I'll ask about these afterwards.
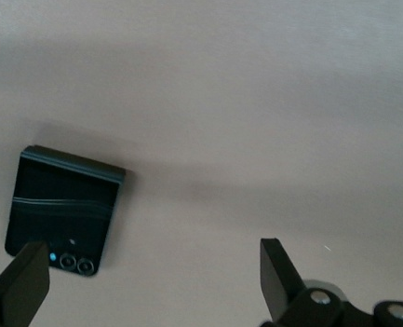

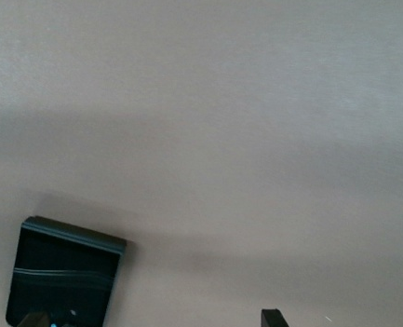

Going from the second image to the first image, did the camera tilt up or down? down
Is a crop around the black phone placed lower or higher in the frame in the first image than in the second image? higher
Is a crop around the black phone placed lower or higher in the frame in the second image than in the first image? lower
